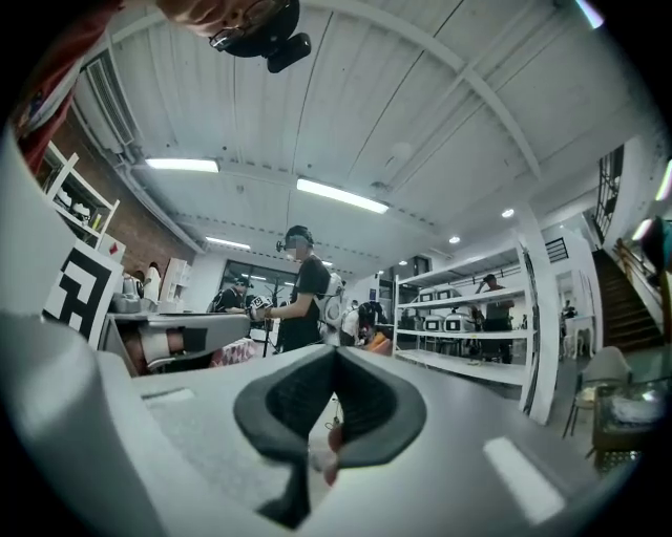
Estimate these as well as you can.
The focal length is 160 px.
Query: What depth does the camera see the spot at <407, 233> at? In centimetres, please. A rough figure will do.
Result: about 301 cm
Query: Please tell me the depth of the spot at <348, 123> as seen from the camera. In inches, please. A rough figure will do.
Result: about 49 in
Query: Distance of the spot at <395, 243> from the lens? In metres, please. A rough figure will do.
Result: about 3.49 m
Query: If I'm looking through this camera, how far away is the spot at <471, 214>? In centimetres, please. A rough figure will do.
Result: about 203 cm
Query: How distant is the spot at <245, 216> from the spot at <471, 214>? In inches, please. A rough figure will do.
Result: about 166 in
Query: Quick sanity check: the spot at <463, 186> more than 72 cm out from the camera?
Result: yep
